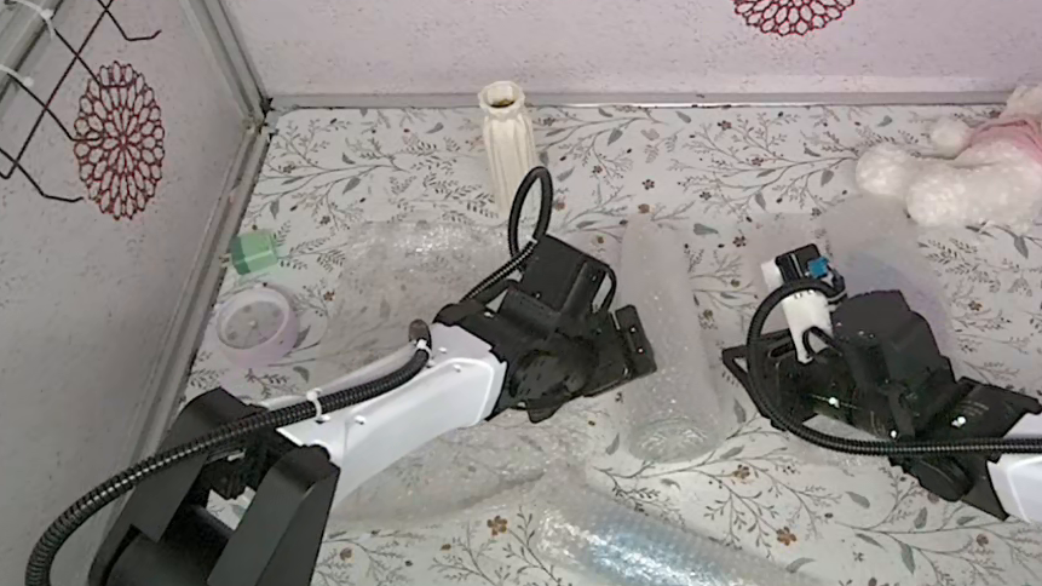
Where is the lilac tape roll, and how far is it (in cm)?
(259, 328), 98.4 cm
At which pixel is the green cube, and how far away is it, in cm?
(254, 253), 106.5 cm
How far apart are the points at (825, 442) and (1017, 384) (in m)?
0.441
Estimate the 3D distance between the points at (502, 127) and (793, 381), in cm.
43.8
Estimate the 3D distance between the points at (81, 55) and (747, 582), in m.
0.770
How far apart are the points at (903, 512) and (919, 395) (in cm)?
29.3
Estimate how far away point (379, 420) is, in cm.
52.6
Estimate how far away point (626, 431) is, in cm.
86.8
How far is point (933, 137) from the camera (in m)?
1.172
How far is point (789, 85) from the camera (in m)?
1.273
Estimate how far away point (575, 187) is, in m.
1.145
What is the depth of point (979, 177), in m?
1.005
